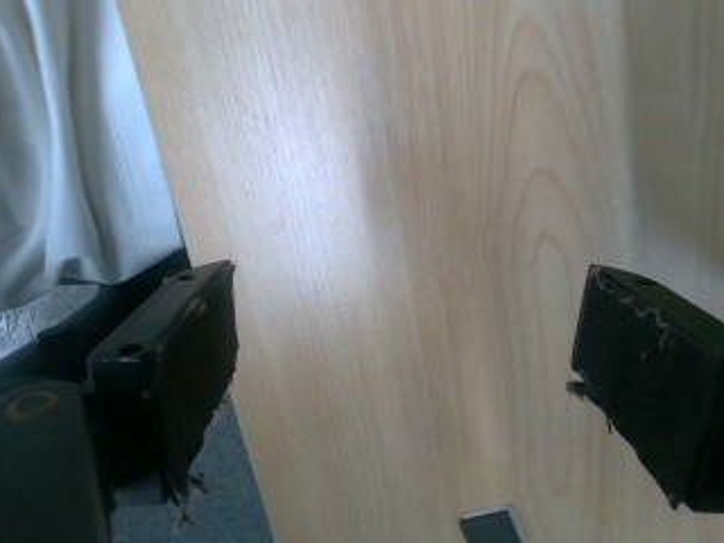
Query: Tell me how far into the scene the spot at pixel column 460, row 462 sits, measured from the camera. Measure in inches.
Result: 7.5 inches
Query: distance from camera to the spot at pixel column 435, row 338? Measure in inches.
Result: 6.9 inches
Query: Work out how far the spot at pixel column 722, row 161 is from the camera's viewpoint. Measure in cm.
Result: 14.5 centimeters
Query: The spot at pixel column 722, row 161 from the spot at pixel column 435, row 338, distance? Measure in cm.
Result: 10.3 centimeters
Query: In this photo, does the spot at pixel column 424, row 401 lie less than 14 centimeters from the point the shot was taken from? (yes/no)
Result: No
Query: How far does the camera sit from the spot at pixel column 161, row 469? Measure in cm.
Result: 7.0 centimeters
